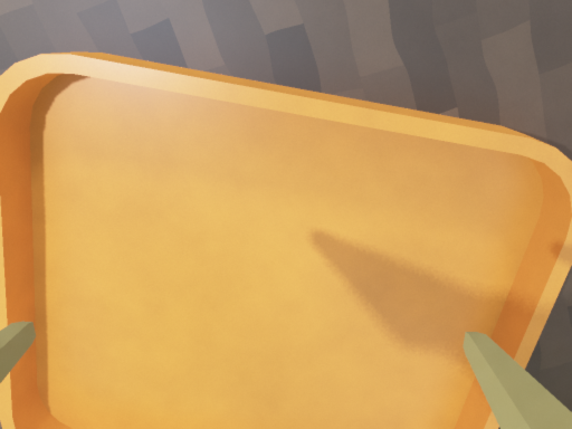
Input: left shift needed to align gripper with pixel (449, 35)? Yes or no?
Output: no
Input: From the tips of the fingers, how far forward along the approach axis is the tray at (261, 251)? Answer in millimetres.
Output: The along-axis distance from the fingertips to the tray at (261, 251) works out to 135 mm.
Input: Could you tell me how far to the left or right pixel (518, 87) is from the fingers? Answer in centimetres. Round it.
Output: The left/right displacement of pixel (518, 87) relative to the tool tip is 11 cm to the right.
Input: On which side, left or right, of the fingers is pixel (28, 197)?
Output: Pixel (28, 197) is positioned to the gripper's left.
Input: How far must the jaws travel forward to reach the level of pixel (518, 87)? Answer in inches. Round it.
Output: The forward offset of pixel (518, 87) from the gripper's fingertips along the approach axis is 5 in.
